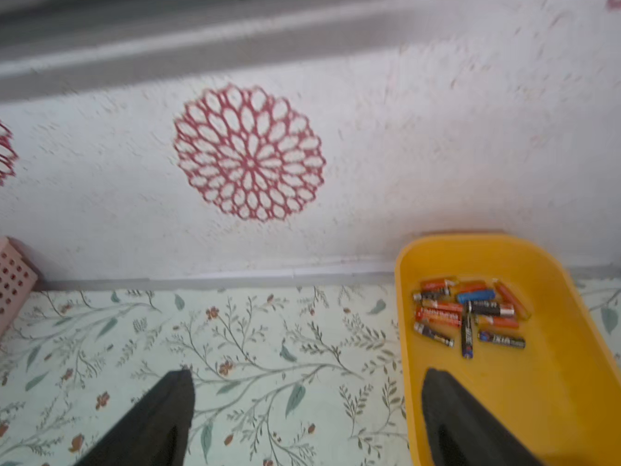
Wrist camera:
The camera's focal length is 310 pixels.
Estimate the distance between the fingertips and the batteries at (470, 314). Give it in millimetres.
Roughly 325 mm.
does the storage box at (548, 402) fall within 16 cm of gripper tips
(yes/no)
No.
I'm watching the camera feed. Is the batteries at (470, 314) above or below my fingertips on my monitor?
Above.
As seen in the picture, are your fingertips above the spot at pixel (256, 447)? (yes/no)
Yes.
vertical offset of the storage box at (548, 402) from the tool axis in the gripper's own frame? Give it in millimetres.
Down 194 mm.
